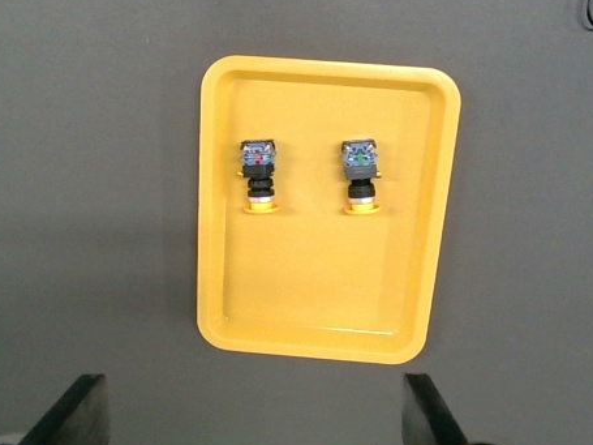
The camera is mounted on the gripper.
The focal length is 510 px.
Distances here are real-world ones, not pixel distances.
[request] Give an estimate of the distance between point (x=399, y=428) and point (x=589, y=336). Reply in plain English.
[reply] approx 0.253 m
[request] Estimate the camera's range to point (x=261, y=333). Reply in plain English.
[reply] I'd say 0.604 m.
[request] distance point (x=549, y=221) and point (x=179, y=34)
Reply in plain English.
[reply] ~0.452 m
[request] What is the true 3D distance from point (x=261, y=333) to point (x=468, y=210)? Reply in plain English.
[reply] Approximately 0.277 m.
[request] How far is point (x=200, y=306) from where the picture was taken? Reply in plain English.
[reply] About 0.583 m from the camera.
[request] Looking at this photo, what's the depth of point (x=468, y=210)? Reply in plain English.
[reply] About 0.567 m from the camera.
